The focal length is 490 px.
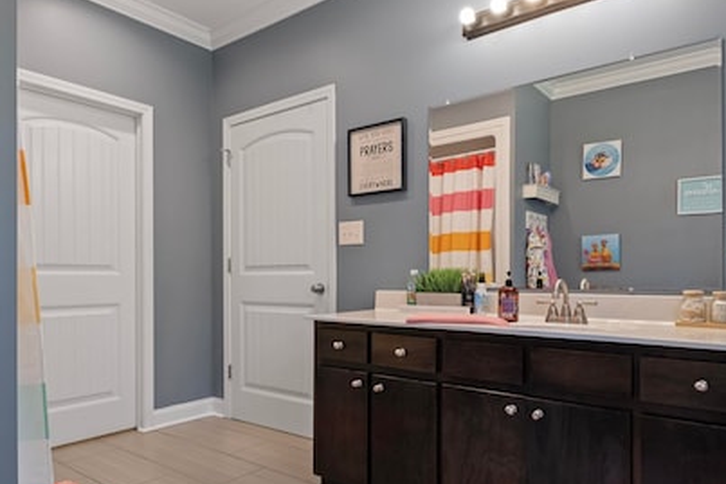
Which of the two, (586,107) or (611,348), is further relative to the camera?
(586,107)

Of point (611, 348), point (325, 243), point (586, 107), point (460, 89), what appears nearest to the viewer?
point (611, 348)

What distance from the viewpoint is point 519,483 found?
5.29 feet

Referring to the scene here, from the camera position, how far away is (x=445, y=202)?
2.53m

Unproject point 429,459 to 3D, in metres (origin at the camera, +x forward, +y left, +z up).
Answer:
(1.85, -0.26, -0.85)

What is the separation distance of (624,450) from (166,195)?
3.08 meters

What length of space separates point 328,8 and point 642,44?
6.01ft

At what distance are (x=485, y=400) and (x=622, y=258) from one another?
2.78 ft

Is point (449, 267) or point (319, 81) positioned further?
point (319, 81)

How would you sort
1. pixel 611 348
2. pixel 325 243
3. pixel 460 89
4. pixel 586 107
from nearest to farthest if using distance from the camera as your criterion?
pixel 611 348 < pixel 586 107 < pixel 460 89 < pixel 325 243

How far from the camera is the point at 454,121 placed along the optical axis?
2.53 metres

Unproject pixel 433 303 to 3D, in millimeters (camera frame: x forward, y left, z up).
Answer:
(2446, -354, -314)

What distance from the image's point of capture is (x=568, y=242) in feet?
7.03

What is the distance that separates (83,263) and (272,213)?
1177mm

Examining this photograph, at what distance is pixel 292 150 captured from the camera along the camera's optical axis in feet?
10.6

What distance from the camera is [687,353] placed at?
136 centimetres

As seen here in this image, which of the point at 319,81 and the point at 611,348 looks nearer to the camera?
the point at 611,348

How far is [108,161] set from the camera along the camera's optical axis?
321 cm

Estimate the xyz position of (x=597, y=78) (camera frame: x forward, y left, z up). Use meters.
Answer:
(2.12, -0.99, 0.68)

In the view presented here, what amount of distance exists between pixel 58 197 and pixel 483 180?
7.94 ft

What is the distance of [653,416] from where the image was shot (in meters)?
1.39

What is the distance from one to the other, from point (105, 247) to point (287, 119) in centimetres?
140

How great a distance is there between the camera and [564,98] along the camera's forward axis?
220 cm
